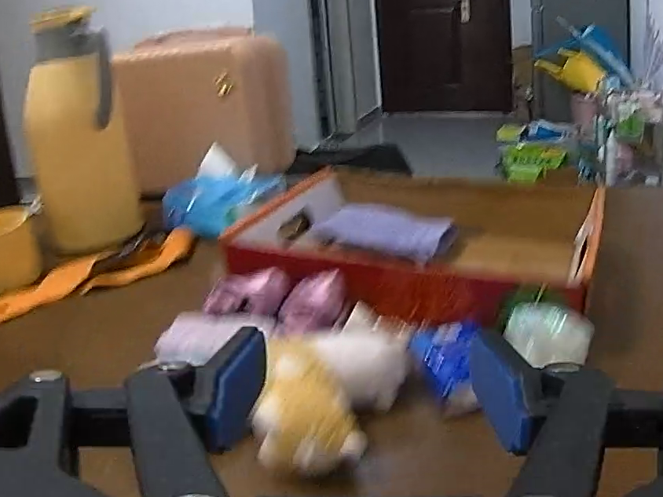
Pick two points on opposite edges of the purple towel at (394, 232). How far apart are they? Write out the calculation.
Physical span ≈ 14.0 cm
Endpoints: (326, 218), (451, 244)
Apparent span = √((451 − 326)² + (244 − 218)²) = 128 px
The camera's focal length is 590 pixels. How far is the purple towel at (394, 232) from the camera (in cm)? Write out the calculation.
Depth = focal length × physical span / apparent span = 590 × 14.0 / 128 = 64.5 cm
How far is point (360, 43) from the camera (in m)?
4.632
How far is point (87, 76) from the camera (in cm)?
65.0
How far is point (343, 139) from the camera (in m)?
4.267
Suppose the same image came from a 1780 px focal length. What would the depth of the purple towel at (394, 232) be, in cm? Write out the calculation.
Depth = focal length × physical span / apparent span = 1780 × 14.0 / 128 = 194.7 cm
